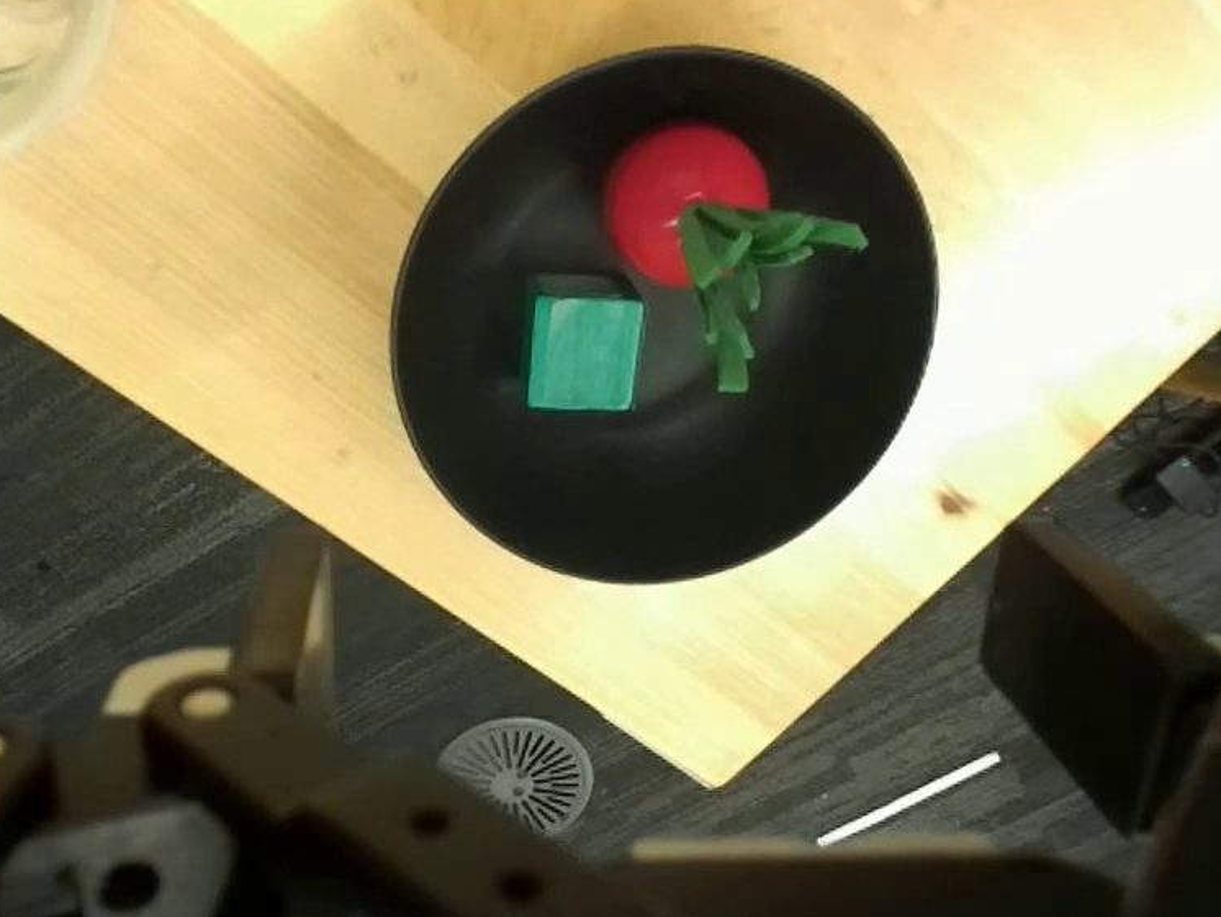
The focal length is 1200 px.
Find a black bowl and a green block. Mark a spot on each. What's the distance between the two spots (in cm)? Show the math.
Black bowl: pixel (653, 492), depth: about 43.2 cm
Green block: pixel (588, 328), depth: about 40.1 cm
Gap across the image: about 6.0 cm
Depth gap = 43.2 - 40.1 = 3.1 cm
Straight-line distance = sqrt(gap across the image^2 + depth gap^2) = sqrt(6.0^2 + 3.1^2) = 6.8 cm
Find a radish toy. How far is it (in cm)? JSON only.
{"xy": [698, 230], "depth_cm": 34.1}
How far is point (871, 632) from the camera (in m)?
0.484
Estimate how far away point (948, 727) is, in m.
1.532
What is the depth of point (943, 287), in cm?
43.0
